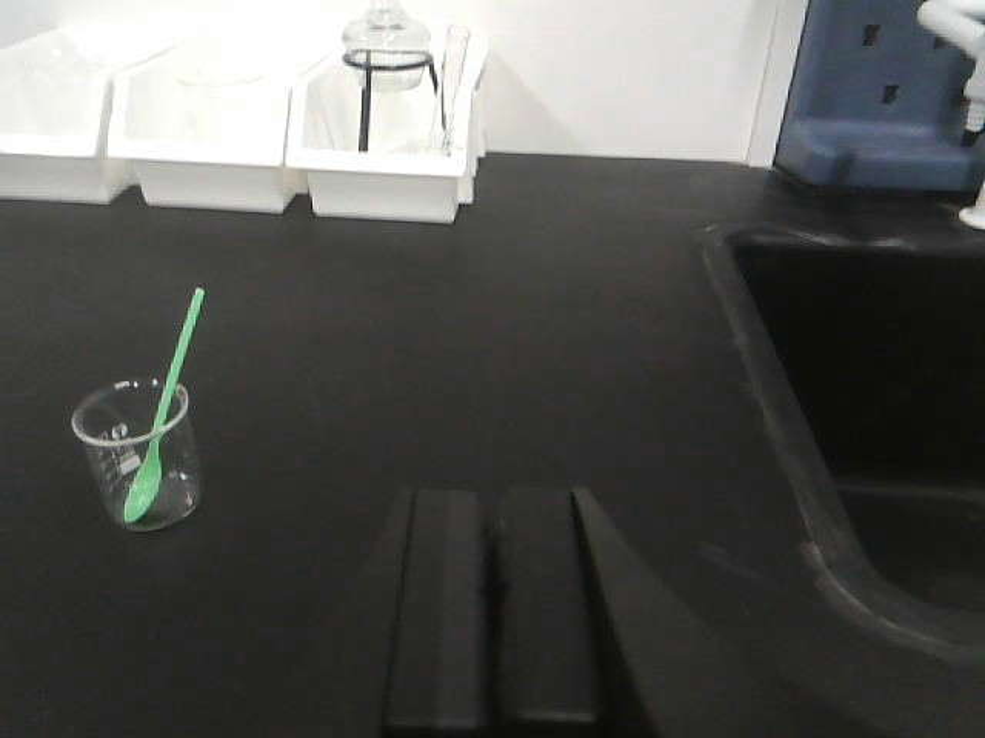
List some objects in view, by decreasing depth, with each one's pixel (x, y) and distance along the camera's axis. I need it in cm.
white plastic bin: [56, 89], 78.1 cm
black sink: [865, 362], 72.3 cm
white plastic bin: [199, 123], 68.9 cm
white plastic bin: [390, 180], 66.1 cm
black metal ring stand: [357, 59], 65.7 cm
glass beaker: [114, 423], 37.0 cm
green plastic spoon: [143, 491], 35.8 cm

